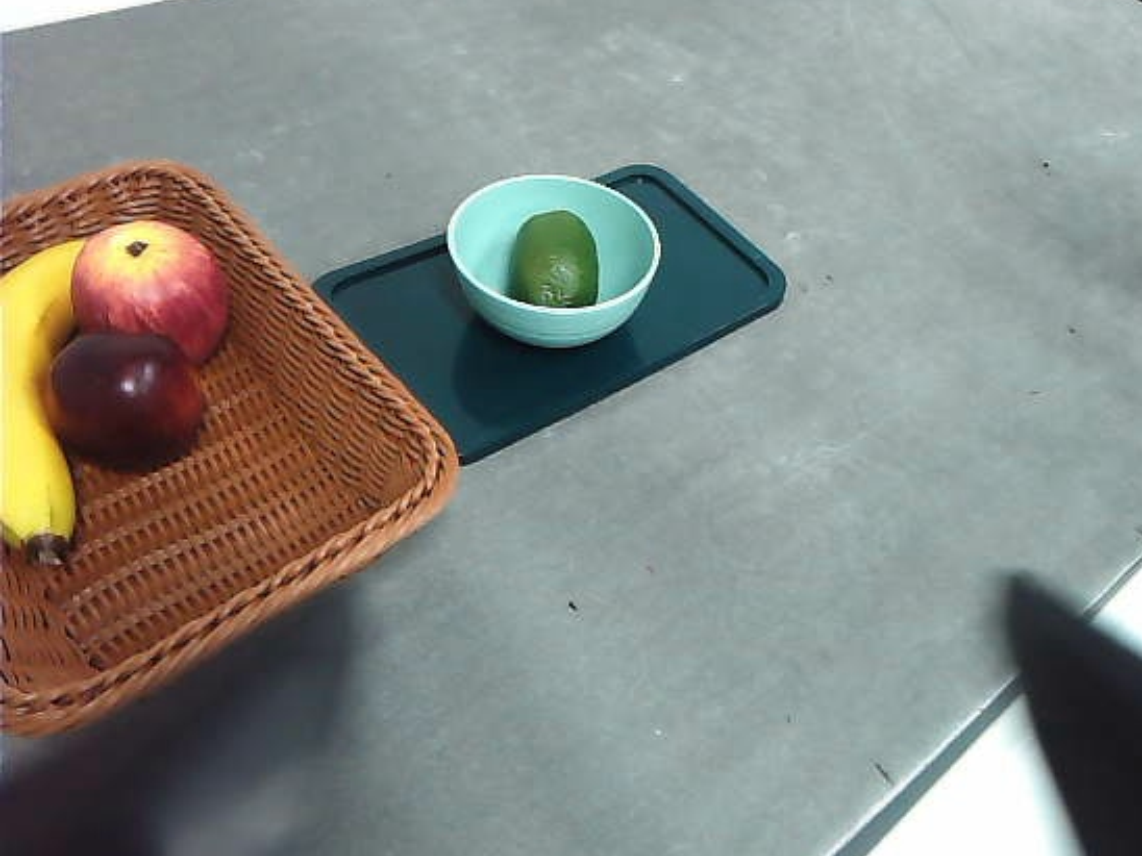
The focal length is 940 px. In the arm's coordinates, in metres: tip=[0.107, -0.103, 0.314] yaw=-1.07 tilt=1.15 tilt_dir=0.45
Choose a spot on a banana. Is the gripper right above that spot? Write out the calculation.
Banana: at (26, 396)
Where the gripper would land: below the picture
Offset right in the picture ≈ -0.275 m
Offset up in the picture ≈ 0.235 m
Picture right, in the arm's axes = (cos(yaw), sin(yaw)) = (cos(-1.07), sin(-1.07)) = (0.480, -0.877)
Picture up, in the arm's axes = (-sin(yaw), cos(yaw)) = (0.877, 0.480)
Move = offset right · picture right + offset up · picture up = -0.275 · (0.480, -0.877) + 0.235 · (0.877, 0.480) = (0.074, 0.354) m
Target = tip + move = (0.107, -0.103) + (0.074, 0.354) = (0.181, 0.251) m
Length of the move = √(0.074² + 0.354²) = 0.362 m
Lined up (within 0.02 m)? 0.362 ≥ 0.02, so no
